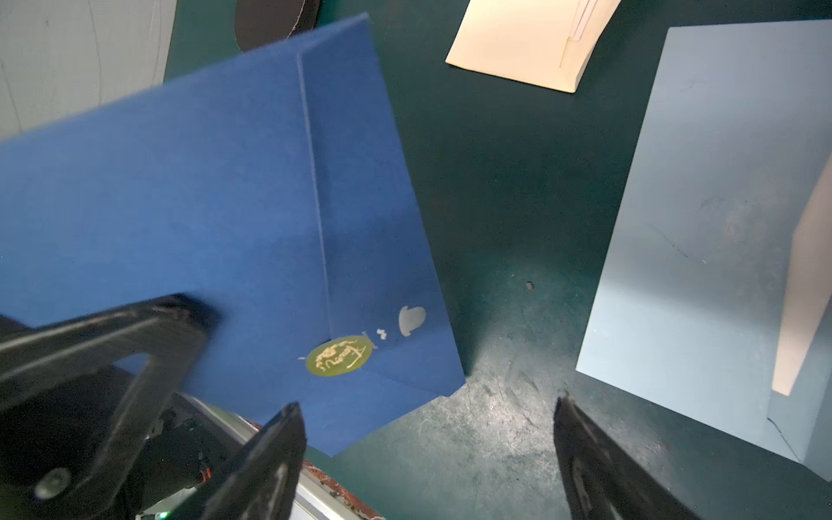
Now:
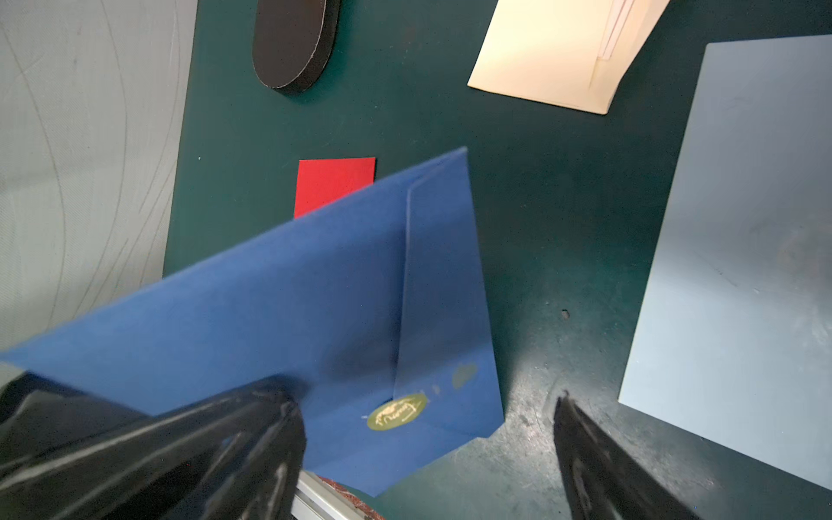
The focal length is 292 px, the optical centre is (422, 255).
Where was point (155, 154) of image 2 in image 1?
hidden
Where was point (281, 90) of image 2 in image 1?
hidden
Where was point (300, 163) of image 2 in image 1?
hidden
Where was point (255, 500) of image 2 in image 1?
on the gripper
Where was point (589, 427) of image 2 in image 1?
on the gripper
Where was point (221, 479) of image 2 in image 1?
on the gripper
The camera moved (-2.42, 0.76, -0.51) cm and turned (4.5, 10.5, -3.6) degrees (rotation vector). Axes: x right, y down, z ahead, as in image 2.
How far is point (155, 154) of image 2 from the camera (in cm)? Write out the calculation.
In image 1: hidden, so can't triangulate
Estimated depth ≈ 44.4 cm
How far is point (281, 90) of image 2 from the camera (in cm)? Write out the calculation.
In image 1: hidden, so can't triangulate
Estimated depth ≈ 31.9 cm
